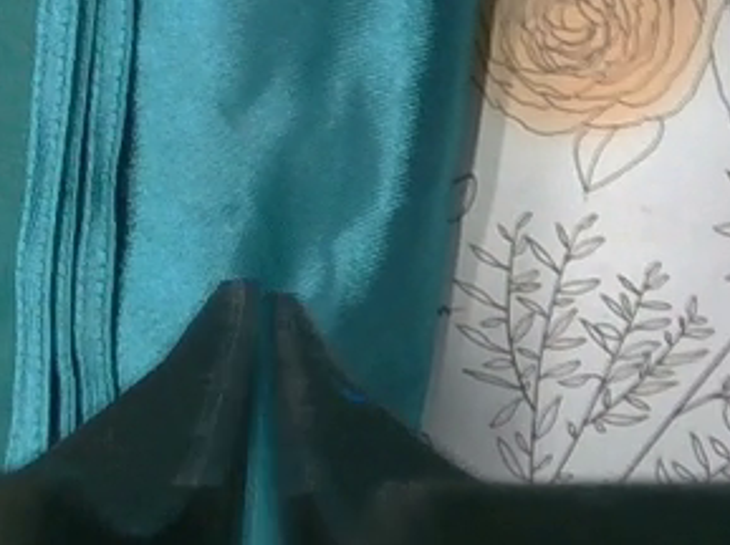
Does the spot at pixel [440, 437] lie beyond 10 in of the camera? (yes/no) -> no
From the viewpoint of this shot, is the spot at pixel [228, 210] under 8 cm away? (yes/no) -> no
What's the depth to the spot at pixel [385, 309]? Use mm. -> ~168 mm
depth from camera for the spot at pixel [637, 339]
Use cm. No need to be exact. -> ~17 cm
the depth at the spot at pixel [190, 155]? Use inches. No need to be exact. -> ~7 in
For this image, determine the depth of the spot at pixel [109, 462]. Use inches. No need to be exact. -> ~3 in
